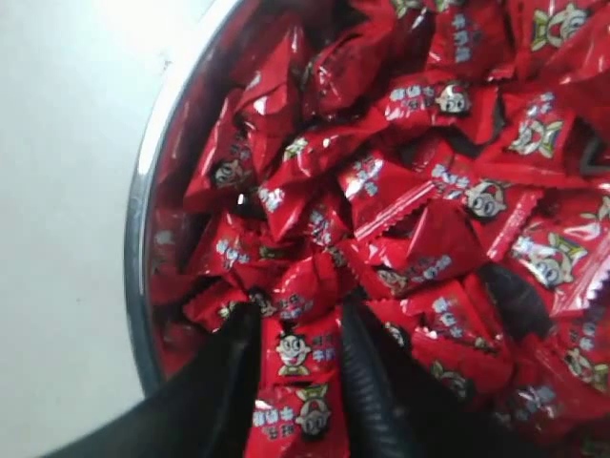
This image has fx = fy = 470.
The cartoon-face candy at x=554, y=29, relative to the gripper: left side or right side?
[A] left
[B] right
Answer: B
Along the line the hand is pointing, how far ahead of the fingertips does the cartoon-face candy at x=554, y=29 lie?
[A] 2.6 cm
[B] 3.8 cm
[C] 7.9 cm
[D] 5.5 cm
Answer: B
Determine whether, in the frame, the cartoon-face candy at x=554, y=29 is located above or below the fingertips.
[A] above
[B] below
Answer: A
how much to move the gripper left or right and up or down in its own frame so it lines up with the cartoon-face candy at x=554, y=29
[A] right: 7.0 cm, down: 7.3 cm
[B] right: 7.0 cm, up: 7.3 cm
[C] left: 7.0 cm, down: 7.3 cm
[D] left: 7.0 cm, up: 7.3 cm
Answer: B
